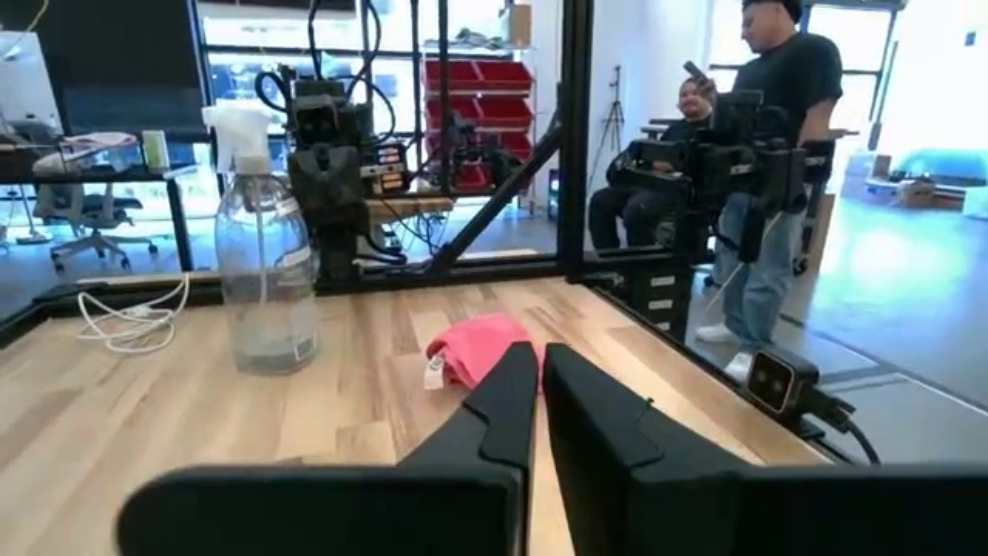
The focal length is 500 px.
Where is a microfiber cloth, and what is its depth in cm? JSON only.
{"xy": [471, 346], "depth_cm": 47.2}
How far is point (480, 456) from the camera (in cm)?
6.1
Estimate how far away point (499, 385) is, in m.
0.08
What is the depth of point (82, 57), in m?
3.77
